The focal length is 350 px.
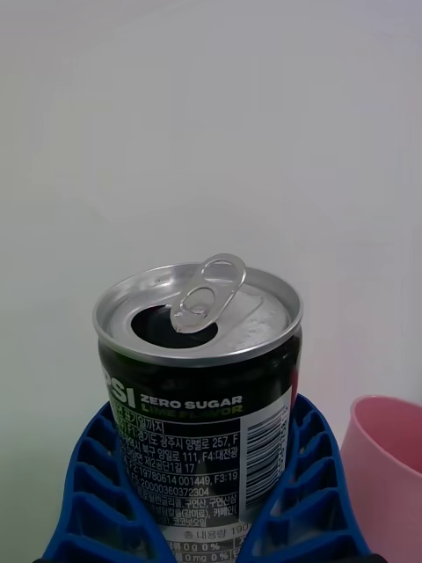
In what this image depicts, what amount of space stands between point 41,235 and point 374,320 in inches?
18.72

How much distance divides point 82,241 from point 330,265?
30.3cm

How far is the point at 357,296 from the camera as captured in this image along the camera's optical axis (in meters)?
0.49

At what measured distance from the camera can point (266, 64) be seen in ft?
1.07

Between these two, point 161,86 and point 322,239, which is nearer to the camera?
point 161,86

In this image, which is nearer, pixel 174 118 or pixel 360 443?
pixel 174 118

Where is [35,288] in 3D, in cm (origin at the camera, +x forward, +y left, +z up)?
(26.4, 13.4, -0.4)

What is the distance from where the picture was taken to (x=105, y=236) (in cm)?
28.2

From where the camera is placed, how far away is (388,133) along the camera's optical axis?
1.419 ft

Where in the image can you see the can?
[200,388]

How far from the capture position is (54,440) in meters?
0.31

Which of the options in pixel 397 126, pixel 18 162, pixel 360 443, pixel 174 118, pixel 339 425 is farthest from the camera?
pixel 339 425

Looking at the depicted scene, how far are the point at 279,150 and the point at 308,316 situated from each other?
0.21 m

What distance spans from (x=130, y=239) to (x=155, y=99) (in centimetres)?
11.5

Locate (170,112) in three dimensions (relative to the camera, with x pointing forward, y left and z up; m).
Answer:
(0.286, 0.033, 0.142)

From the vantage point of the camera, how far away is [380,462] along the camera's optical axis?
334 mm

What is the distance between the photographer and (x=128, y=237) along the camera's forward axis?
292mm

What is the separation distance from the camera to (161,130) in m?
0.28
